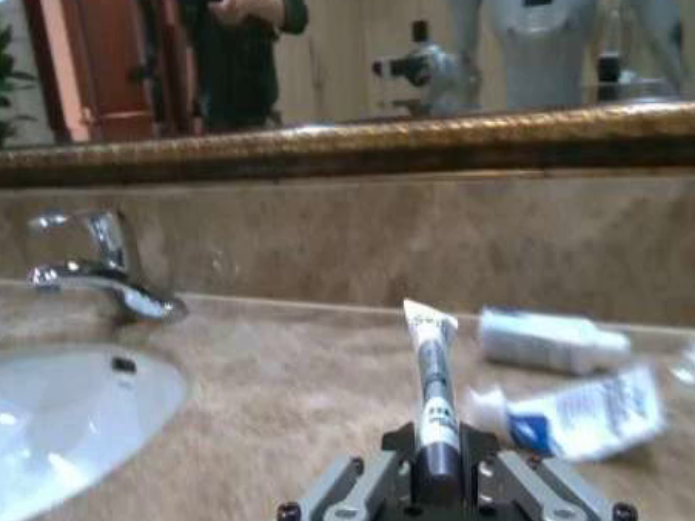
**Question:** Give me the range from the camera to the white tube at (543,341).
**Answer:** 0.472 meters

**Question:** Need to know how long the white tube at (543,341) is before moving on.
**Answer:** 0.136 meters

